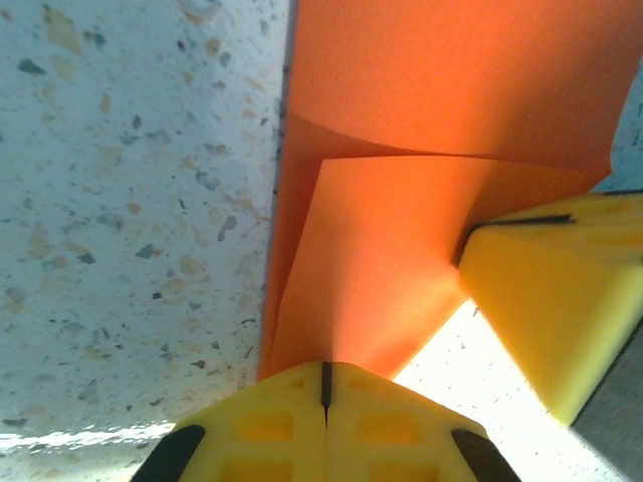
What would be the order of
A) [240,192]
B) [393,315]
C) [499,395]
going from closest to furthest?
[240,192]
[393,315]
[499,395]

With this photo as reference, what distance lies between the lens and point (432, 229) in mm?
90

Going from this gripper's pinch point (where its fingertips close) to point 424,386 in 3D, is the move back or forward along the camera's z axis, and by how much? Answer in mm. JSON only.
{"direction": "forward", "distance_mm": 22}

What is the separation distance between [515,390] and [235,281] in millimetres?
119

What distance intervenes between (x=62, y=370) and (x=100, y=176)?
35 millimetres

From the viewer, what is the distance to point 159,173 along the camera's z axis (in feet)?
0.201

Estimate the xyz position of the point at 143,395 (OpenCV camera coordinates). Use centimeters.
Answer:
(-3.5, 3.0, 7.5)

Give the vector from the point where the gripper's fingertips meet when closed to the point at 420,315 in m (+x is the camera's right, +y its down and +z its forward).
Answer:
(0.024, -0.015, 0.007)

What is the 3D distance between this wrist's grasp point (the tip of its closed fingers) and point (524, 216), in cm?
6.2

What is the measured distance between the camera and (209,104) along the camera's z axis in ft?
0.199

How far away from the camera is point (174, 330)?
0.073 metres

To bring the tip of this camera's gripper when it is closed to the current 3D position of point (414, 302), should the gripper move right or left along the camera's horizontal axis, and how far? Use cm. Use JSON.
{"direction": "right", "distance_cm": 2.2}

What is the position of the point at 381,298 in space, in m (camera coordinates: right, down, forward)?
(0.014, 0.014, 0.092)

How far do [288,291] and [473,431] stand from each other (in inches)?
1.62

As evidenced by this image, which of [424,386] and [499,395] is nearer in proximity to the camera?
[424,386]

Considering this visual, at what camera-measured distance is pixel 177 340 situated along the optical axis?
7.4 cm

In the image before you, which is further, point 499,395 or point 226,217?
point 499,395

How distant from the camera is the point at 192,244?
6.8cm

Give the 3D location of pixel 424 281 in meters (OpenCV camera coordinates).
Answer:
(0.025, 0.010, 0.096)

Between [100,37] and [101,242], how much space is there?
0.030 metres

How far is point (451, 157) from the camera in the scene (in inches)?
3.30

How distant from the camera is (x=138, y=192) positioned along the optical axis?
0.200 feet

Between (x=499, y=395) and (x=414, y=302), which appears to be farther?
(x=499, y=395)

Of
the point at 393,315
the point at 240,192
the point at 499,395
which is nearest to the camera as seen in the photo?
the point at 240,192

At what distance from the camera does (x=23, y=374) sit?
0.064 m
